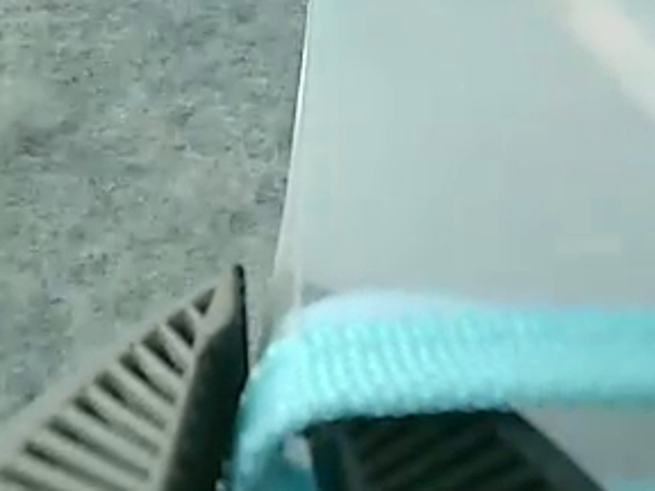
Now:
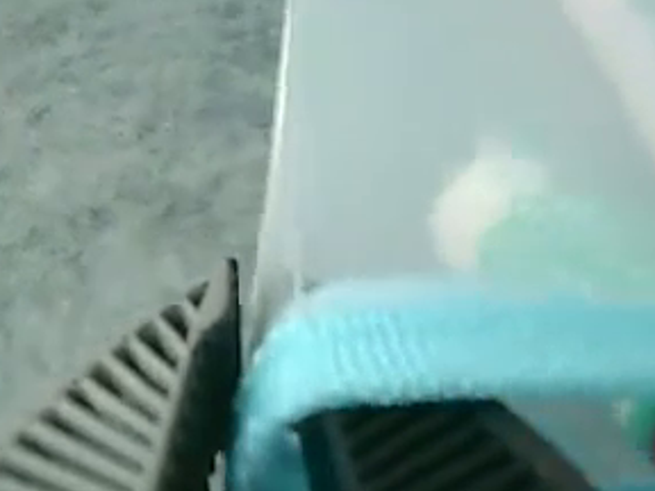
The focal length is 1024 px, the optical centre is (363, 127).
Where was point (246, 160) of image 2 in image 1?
hidden
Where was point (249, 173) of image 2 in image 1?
hidden
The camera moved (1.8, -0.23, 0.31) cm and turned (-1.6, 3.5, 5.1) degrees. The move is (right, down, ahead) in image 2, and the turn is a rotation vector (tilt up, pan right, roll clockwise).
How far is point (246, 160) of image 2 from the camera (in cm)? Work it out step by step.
Same point in image 1: hidden, so can't triangulate
Depth by eye ≈ 24.0 cm
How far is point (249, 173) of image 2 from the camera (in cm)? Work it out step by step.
Same point in image 1: hidden, so can't triangulate
Depth by eye ≈ 23.7 cm
